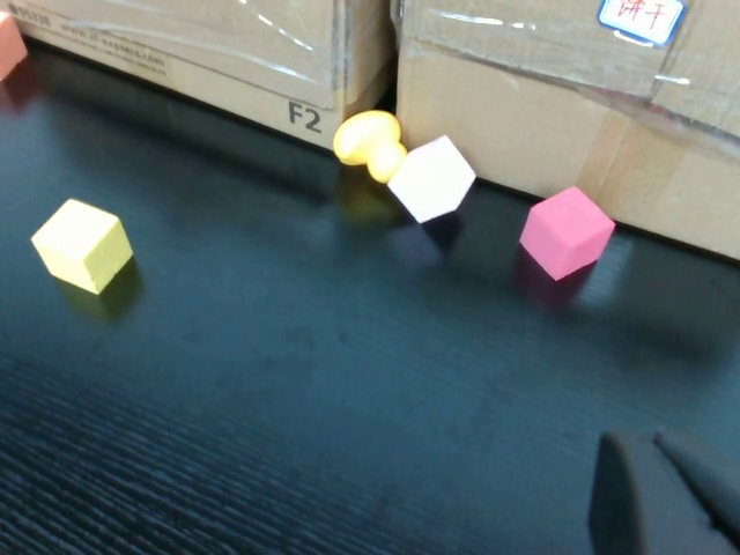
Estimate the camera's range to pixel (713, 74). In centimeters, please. 36.4
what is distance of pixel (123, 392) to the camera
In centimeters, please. 38.7
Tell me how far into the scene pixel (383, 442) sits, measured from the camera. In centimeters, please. 37.4
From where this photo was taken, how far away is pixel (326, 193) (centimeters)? 48.0
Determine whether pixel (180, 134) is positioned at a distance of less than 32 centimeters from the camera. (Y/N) N
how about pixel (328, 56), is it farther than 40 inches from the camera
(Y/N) N
